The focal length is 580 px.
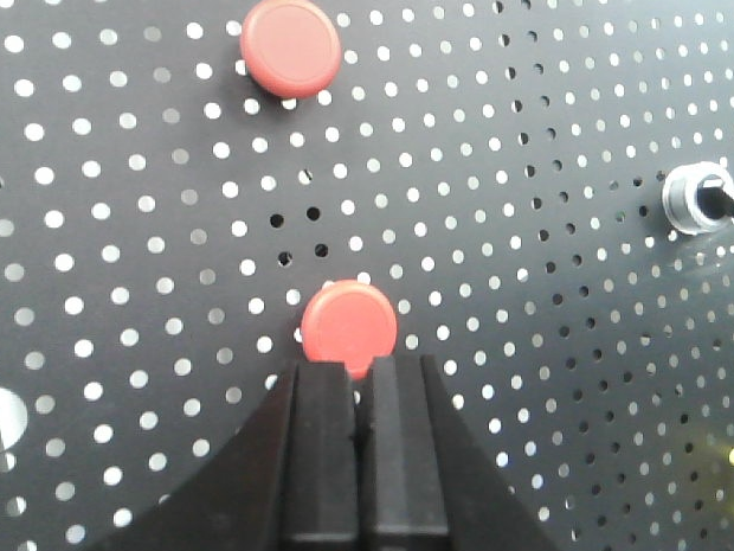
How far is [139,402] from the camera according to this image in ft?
0.683

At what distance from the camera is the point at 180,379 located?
8.40 inches

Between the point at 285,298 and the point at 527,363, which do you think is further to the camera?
the point at 527,363

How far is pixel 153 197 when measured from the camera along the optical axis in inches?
8.30

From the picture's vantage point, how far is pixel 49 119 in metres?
0.200

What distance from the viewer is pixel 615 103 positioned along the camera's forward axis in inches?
11.31

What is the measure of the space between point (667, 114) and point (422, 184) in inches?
5.84

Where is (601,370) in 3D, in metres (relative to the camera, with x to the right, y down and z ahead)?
(0.112, 0.045, 0.286)

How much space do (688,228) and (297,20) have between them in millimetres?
214

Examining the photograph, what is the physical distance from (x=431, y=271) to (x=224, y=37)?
0.126 m

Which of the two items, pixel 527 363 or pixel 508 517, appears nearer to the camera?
pixel 508 517

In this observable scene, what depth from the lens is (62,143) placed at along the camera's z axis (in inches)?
7.91

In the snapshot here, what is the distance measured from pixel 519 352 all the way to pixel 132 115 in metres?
0.189

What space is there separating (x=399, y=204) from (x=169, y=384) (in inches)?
4.49

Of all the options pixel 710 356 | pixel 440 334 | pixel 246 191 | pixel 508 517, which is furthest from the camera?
pixel 710 356

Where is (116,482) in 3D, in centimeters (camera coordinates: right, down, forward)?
(-8.6, 7.1, 20.5)

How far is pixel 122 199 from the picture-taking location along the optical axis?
0.680ft

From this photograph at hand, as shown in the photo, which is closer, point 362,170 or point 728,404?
point 362,170

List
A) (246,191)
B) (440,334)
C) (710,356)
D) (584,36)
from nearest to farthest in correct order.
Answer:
1. (246,191)
2. (440,334)
3. (584,36)
4. (710,356)

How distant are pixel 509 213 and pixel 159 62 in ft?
0.525

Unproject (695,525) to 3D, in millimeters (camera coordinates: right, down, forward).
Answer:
(166, 126, 306)

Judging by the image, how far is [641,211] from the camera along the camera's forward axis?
297mm

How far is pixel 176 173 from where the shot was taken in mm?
214
